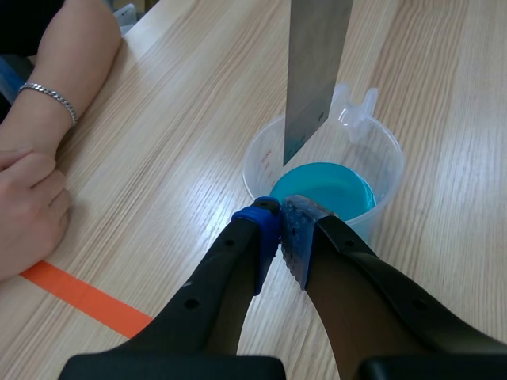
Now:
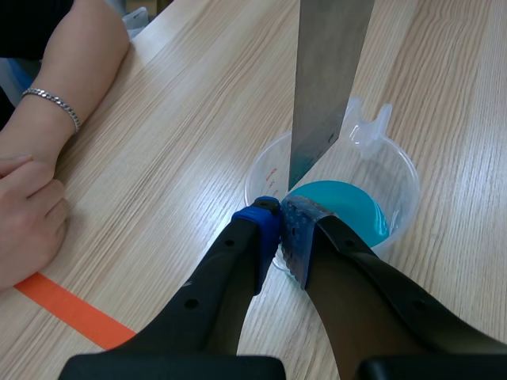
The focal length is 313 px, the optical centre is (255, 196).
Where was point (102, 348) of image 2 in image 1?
[110, 330]
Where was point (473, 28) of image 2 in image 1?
[454, 18]
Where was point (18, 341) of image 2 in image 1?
[28, 325]
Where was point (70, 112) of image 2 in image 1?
[68, 105]
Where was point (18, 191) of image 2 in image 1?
[22, 181]
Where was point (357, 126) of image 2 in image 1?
[345, 109]
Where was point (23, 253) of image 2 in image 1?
[28, 241]
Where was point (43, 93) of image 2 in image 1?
[41, 88]
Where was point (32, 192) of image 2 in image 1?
[36, 182]
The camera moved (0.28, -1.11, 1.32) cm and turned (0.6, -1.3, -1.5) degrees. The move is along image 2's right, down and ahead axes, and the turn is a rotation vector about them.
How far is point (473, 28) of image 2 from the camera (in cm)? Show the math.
In image 1: (454, 18)
Lens distortion: small
Corrected for the turn = (454, 18) rotated by (-0.6, 1.3, 1.5) degrees = (468, 25)
Parallax in x = 468 - 473 = -5 px, too small to triangulate
Depth by eye ≈ 35.3 cm
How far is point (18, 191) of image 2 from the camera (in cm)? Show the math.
In image 1: (22, 181)
Lens distortion: small
Corrected for the turn = (22, 181) rotated by (-0.6, 1.3, 1.5) degrees = (33, 179)
Parallax in x = 33 - 18 = 15 px
Pixels from centre = 33 - 255 = -222 px
Depth = (focal length * move right - pixels from centre * move ahead) / parallax = (313 * 0.28 - (-222) * 1.32) / 15 = (87.64 - (-293.04)) / 15 = 380.68 / 15 = 25.4 cm
